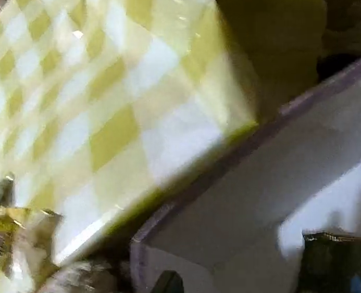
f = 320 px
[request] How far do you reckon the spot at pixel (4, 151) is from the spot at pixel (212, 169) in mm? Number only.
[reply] 422
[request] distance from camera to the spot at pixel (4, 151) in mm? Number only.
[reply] 488
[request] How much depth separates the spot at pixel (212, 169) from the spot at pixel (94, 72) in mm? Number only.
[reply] 173
